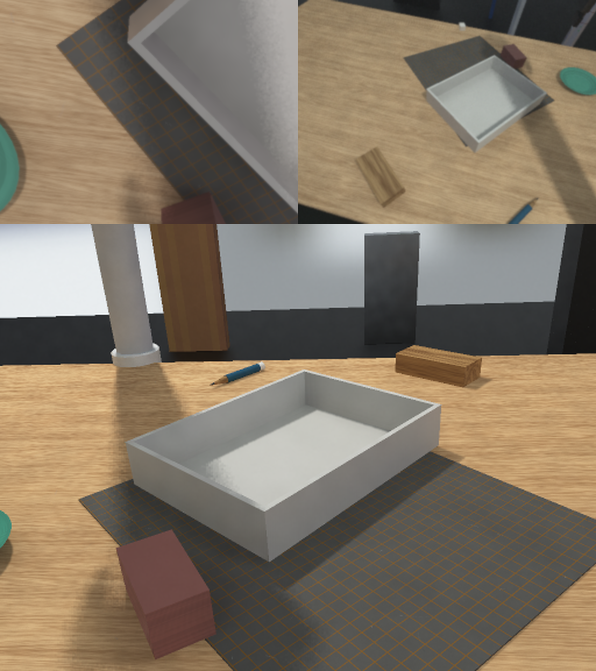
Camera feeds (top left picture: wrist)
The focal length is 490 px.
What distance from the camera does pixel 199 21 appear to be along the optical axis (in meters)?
0.368

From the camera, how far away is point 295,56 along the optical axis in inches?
15.07

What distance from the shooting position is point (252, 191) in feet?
1.474

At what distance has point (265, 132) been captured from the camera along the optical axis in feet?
1.363
